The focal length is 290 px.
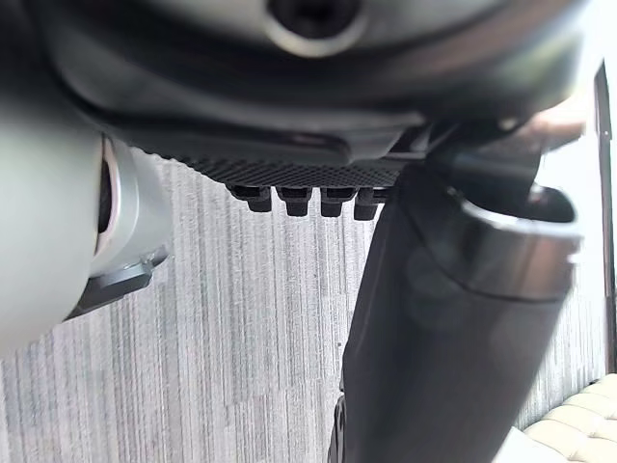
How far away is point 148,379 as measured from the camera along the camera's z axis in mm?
496

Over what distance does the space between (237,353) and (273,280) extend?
0.158 metres

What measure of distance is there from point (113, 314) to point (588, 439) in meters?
1.374

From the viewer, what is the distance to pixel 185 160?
0.068 meters

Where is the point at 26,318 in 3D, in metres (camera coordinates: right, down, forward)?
(-0.094, 0.023, 0.092)

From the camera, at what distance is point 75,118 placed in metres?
0.084

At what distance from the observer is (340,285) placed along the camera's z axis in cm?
69.2

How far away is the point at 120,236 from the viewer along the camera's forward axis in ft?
0.487

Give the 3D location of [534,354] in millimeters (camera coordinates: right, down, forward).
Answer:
(39, 19, 52)

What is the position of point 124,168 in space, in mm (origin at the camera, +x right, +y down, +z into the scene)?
(-91, -37, 135)

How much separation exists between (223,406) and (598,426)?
1228 mm

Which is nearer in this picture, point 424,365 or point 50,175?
point 424,365

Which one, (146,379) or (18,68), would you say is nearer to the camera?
(18,68)

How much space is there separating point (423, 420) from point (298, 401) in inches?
25.40

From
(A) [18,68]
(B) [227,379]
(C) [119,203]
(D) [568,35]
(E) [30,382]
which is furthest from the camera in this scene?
(B) [227,379]

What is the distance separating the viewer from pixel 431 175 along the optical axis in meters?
0.053

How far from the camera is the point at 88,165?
9.5 cm

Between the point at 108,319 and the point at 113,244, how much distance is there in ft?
1.412

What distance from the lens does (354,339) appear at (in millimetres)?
70

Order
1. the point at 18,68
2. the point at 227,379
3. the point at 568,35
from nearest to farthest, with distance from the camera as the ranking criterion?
the point at 568,35 → the point at 18,68 → the point at 227,379

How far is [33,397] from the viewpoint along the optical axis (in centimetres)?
42.0

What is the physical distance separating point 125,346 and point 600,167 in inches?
70.10
